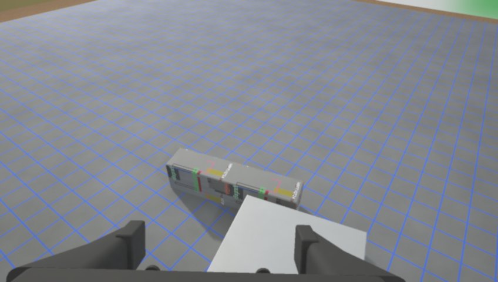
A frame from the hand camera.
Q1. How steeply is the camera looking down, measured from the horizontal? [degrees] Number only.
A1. 39

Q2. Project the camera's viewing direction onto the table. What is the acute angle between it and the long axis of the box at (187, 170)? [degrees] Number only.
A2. 69

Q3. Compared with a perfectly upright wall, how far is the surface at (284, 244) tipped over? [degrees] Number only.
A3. 90

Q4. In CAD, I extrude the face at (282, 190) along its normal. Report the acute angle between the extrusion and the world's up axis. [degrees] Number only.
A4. 0

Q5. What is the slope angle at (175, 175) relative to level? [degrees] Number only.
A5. 90

